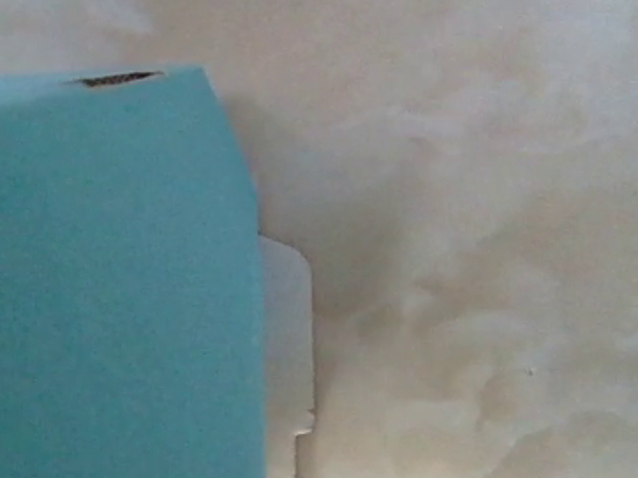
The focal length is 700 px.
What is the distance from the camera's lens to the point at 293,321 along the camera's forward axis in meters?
0.136

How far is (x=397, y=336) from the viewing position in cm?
13.2

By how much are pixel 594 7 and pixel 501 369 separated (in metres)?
0.064

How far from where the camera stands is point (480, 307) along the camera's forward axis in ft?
0.420

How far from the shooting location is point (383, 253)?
13.2 centimetres

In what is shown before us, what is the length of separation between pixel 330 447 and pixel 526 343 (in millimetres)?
41

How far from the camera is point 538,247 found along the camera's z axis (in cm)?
12.6

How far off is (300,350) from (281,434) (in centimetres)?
1.7

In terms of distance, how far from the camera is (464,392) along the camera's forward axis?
5.05 inches

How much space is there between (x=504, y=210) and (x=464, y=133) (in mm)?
16

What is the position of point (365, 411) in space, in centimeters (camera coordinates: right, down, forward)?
(0.9, 3.3, 13.3)

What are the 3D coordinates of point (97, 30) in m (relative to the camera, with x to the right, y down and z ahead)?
(-0.048, -0.046, 0.148)

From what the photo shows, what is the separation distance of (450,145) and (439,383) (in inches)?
1.71

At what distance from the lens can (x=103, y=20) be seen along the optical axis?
0.485 ft

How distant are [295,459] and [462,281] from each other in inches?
1.86

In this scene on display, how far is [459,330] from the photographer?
129 millimetres

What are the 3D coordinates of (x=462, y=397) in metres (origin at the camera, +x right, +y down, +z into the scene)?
(0.026, 0.029, 0.128)

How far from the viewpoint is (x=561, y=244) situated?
0.125 metres
